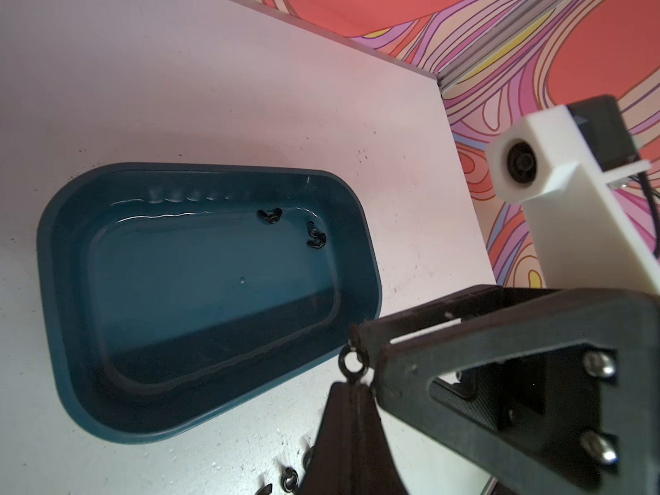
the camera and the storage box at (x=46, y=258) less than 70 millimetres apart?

No

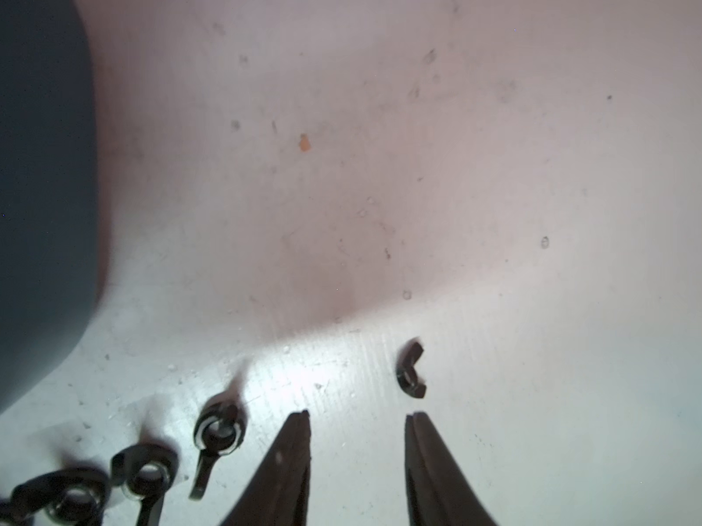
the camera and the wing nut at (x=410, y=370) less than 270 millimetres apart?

Yes

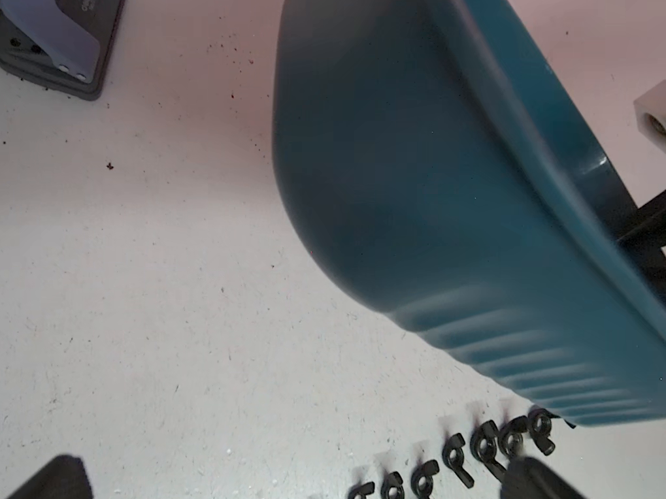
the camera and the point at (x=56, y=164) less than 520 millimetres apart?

Yes

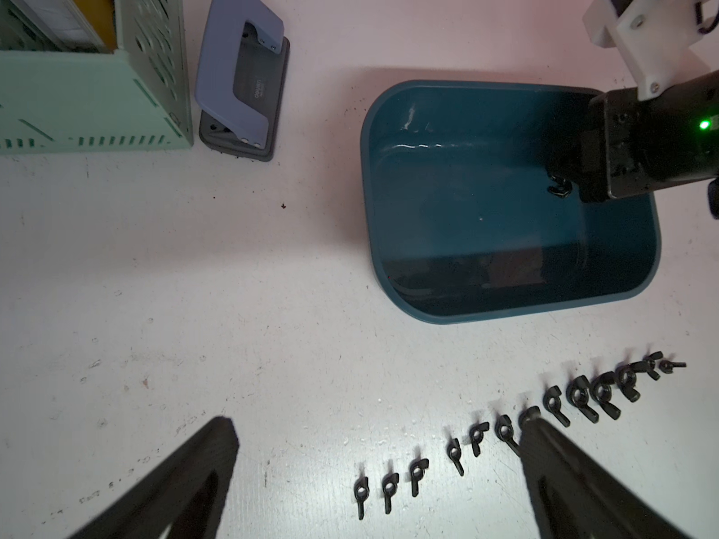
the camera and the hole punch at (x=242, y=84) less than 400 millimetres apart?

Yes

